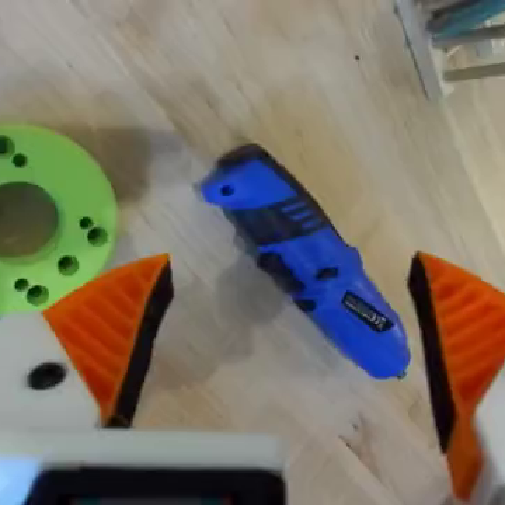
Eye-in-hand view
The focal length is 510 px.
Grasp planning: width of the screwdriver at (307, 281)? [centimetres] 4.6 centimetres
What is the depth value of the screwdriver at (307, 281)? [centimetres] 30.9 centimetres
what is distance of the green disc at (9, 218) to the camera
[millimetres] 243 millimetres
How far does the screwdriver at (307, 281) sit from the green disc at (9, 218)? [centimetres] 16.4 centimetres
